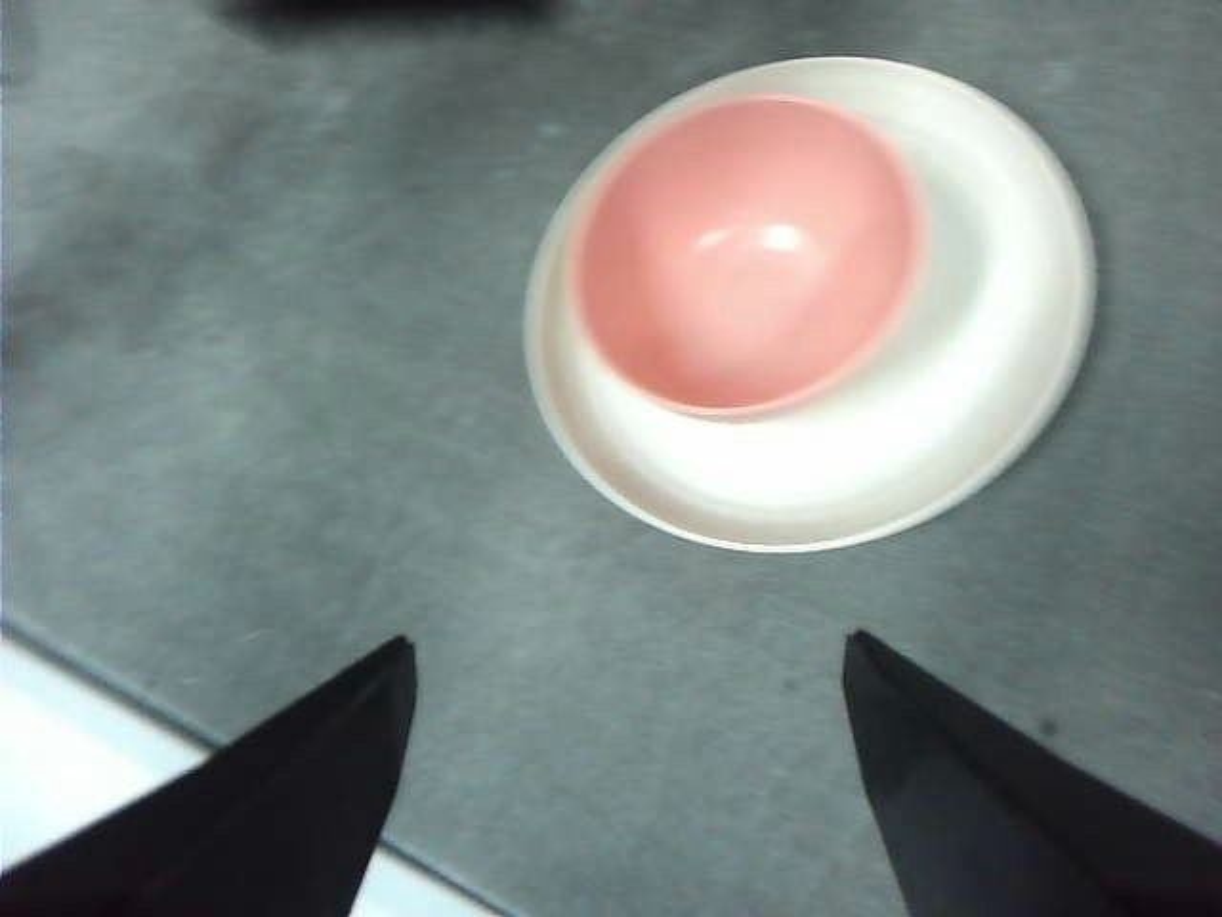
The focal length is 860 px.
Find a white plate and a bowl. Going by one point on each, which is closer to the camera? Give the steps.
White plate: pixel (884, 449), depth ≈ 31.1 cm
Bowl: pixel (745, 253), depth ≈ 35.2 cm
Depths: 31.1 < 35.2
Closer: white plate
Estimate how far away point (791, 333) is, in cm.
33.5
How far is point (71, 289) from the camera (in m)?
0.448
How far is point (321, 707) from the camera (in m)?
0.099
